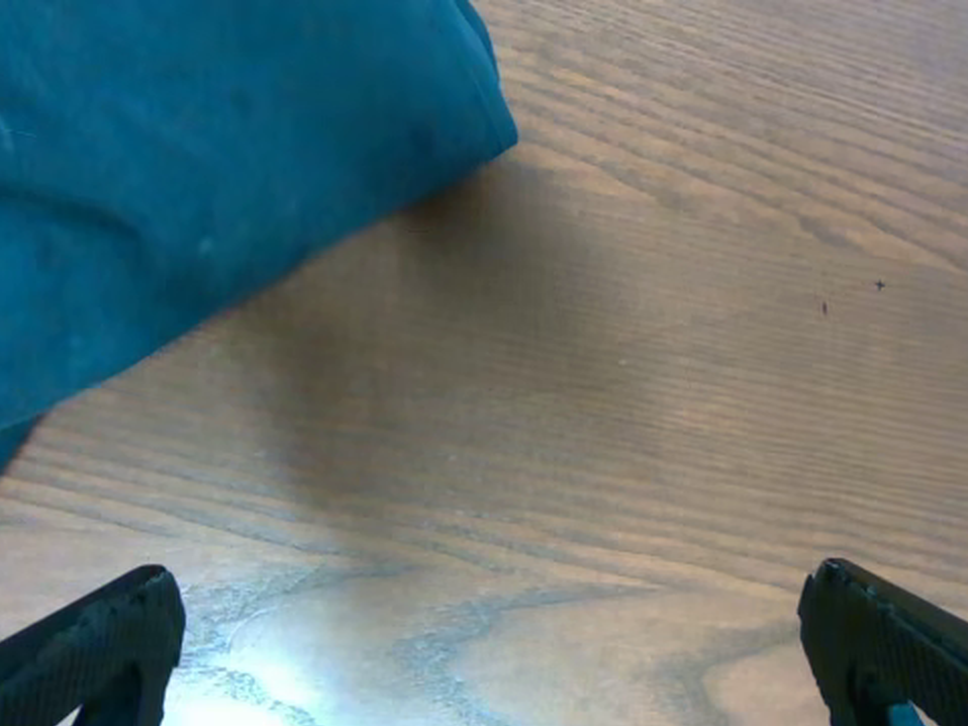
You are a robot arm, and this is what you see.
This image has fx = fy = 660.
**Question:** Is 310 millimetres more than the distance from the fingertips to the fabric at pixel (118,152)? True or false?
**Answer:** True.

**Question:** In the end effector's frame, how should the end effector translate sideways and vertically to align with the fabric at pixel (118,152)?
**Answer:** Left by 116 millimetres, up by 42 millimetres.

